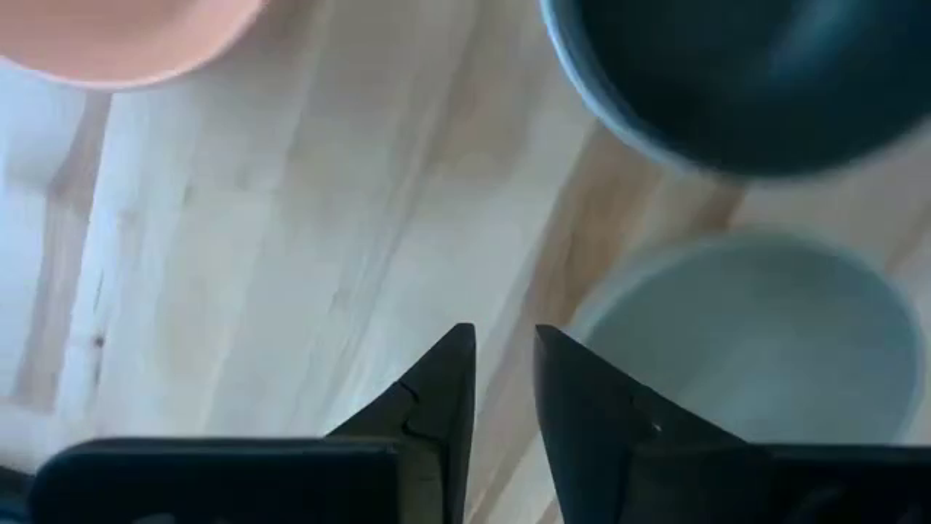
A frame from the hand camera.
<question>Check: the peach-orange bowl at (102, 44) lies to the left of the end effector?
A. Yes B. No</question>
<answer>A</answer>
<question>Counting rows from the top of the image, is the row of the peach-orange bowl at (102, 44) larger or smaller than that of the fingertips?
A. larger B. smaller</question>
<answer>B</answer>
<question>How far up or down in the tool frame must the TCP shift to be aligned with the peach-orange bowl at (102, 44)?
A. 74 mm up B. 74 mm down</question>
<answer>A</answer>
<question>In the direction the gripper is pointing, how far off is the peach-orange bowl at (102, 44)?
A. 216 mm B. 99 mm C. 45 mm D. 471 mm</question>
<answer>B</answer>
